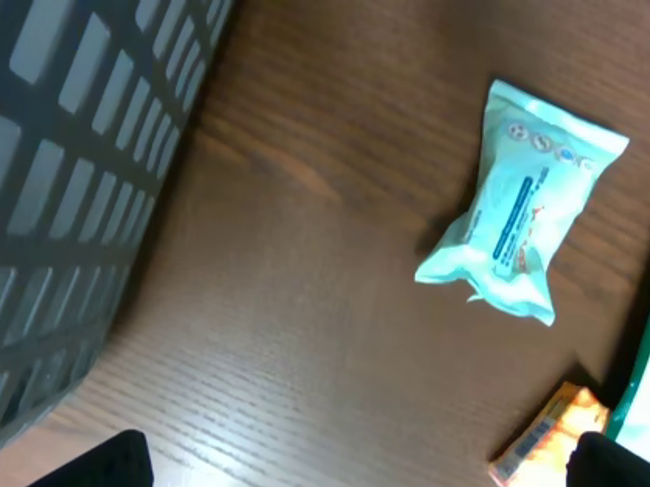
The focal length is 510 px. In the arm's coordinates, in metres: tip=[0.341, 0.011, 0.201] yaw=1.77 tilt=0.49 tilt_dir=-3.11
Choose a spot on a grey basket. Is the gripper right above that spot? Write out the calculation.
Grey basket: pixel (25, 103)
Spot straight below the gripper: (322, 347)
Gap right in the image ≈ -0.075 m
Gap up in the image ≈ 0.075 m
Image right, in the arm's axes = (cos(yaw), sin(yaw)) = (cos(1.77), sin(1.77)) = (-0.198, 0.980)
Image up, in the arm's axes = (-sin(yaw), cos(yaw)) = (-0.980, -0.198)
Move = gap right * image right + gap up * image up = -0.075 * (-0.198, 0.980) + 0.075 * (-0.980, -0.198) = (-0.059, -0.088) m
New position = tip + move = (0.341, 0.011) + (-0.059, -0.088) = (0.282, -0.077) m
Distance to move = sqrt((-0.059)^2 + (-0.088)^2) = 0.106 m
Lined up (within 0.02 m)? 0.106 >= 0.02, so no
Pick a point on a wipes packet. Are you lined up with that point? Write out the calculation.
Wipes packet: pixel (549, 153)
Spot straight below the gripper: (322, 347)
Gap right in the image ≈ 0.125 m
Gap up in the image ≈ 0.113 m
Image right, in the arm's axes = (cos(yaw), sin(yaw)) = (cos(1.77), sin(1.77)) = (-0.198, 0.980)
Image up, in the arm's axes = (-sin(yaw), cos(yaw)) = (-0.980, -0.198)
Move = gap right * image right + gap up * image up = 0.125 * (-0.198, 0.980) + 0.113 * (-0.980, -0.198) = (-0.135, 0.100) m
New position = tip + move = (0.341, 0.011) + (-0.135, 0.100) = (0.206, 0.111) m
Distance to move = sqrt((-0.135)^2 + 0.100^2) = 0.168 m
Lined up (within 0.02 m)? 0.168 >= 0.02, so no
